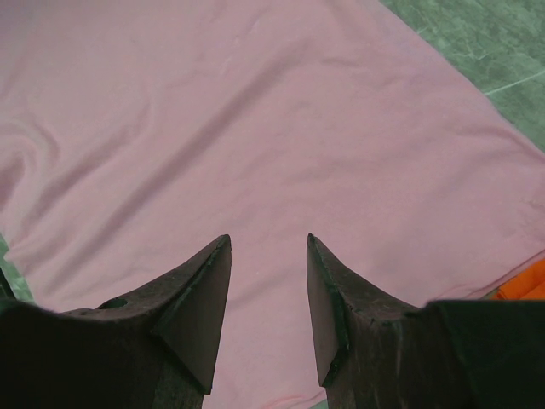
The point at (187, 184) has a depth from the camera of 12.9 inches.
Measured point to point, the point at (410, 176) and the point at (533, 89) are 4.8 inches apart.
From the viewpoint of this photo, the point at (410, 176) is 11.4 inches away.
